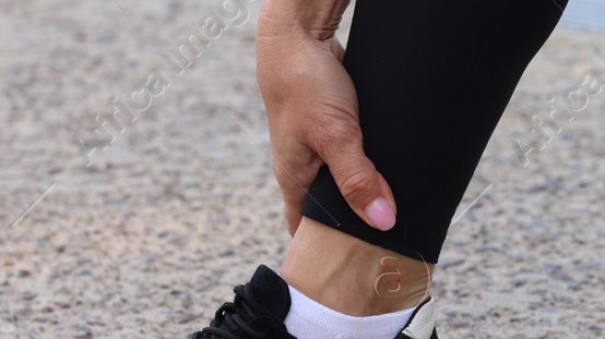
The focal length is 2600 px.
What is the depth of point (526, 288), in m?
1.832
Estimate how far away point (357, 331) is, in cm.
145.9
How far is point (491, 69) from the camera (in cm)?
144.7
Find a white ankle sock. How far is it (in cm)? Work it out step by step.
Pixel: (341, 326)
Opposite edges: (285, 319), (399, 334)
Apparent span = √((399 - 285)² + (334 - 319)²) = 115 px
Real span ≈ 6.4 cm
Distance = focal length · real span / apparent span = 2600 · 6.4 / 115 = 144.7 cm
